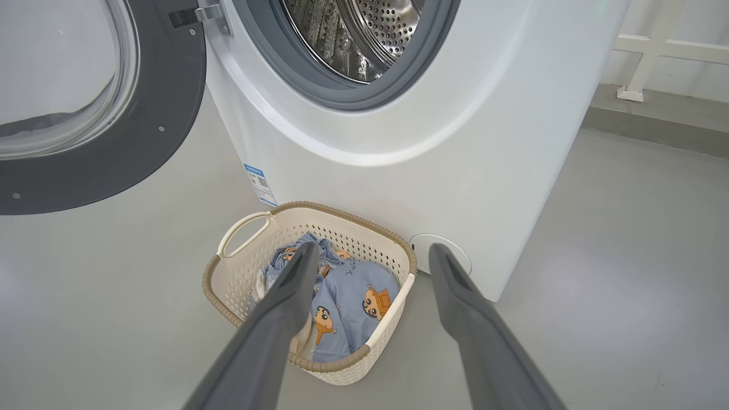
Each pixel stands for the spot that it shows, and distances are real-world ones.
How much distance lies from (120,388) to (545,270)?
2.342 feet

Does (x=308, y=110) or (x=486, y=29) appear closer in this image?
(x=486, y=29)

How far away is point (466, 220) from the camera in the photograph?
365 millimetres

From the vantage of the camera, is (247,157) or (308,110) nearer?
(308,110)

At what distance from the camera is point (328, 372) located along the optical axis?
0.949 ft

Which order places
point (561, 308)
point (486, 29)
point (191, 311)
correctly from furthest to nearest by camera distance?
point (191, 311), point (561, 308), point (486, 29)

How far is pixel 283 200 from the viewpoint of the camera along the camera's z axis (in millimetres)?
619

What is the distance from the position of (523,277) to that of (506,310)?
0.08 m

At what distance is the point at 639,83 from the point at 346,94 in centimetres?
92.8

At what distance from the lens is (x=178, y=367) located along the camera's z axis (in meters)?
0.43

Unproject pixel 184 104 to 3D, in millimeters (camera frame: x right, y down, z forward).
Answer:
(-260, -146, 419)

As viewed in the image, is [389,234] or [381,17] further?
[381,17]

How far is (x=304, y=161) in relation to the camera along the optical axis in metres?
0.48

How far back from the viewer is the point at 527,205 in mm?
304

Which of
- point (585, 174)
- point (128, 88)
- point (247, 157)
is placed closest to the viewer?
point (128, 88)

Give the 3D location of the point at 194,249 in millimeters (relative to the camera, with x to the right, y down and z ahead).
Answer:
(-362, 103, 619)

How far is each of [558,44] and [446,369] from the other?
0.40 metres

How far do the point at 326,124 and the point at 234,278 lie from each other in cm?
27.6

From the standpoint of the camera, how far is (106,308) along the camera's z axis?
52.3 cm

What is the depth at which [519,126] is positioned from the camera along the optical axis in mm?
261

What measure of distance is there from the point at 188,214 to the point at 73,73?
17.09 inches

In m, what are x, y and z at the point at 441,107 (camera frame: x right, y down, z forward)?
(0.088, -0.104, 0.309)

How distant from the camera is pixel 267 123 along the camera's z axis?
0.48 metres
